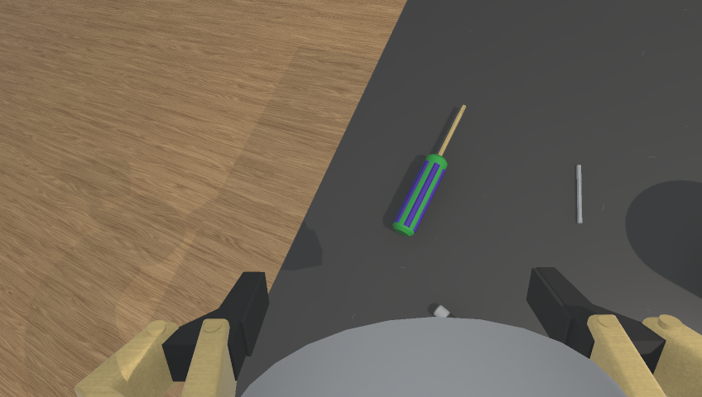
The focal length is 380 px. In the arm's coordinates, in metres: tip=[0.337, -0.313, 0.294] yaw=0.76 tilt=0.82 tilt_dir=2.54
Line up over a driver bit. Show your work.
Driver bit: at (579, 194)
Spot straight below the gripper: (434, 324)
Gap right in the image ≈ 0.128 m
Gap up in the image ≈ 0.100 m
Image right, in the arm's axes = (cos(yaw), sin(yaw)) = (cos(0.76), sin(0.76)) = (0.725, 0.689)
Image up, in the arm's axes = (-sin(yaw), cos(yaw)) = (-0.689, 0.725)
Move = gap right × image right + gap up × image up = 0.128 × (0.725, 0.689) + 0.100 × (-0.689, 0.725) = (0.024, 0.161) m
Target = tip + move = (0.337, -0.313) + (0.024, 0.161) = (0.361, -0.152) m
Length of the move = √(0.024² + 0.161²) = 0.163 m
Lined up already (within 0.02 m)? 0.163 ≥ 0.02, so no
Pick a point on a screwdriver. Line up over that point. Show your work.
Screwdriver: at (423, 188)
Spot straight below the gripper: (434, 324)
Gap right in the image ≈ 0.003 m
Gap up in the image ≈ 0.113 m
Image right, in the arm's axes = (cos(yaw), sin(yaw)) = (cos(0.76), sin(0.76)) = (0.725, 0.689)
Image up, in the arm's axes = (-sin(yaw), cos(yaw)) = (-0.689, 0.725)
Move = gap right × image right + gap up × image up = 0.003 × (0.725, 0.689) + 0.113 × (-0.689, 0.725) = (-0.076, 0.084) m
Target = tip + move = (0.337, -0.313) + (-0.076, 0.084) = (0.261, -0.229) m
Length of the move = √((-0.076)² + 0.084²) = 0.113 m
Lined up already (within 0.02 m)? 0.113 ≥ 0.02, so no
